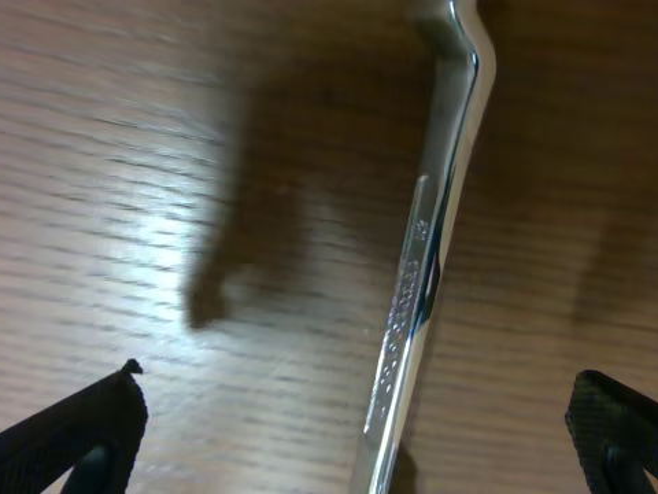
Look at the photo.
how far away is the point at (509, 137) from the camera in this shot 9.1 centimetres, roughly.
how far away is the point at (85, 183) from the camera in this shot 10.3 centimetres, roughly.
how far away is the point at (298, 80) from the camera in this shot 9.0 centimetres, roughly.
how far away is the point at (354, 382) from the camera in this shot 11.9 centimetres, roughly.
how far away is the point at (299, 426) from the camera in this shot 12.6 centimetres, roughly.
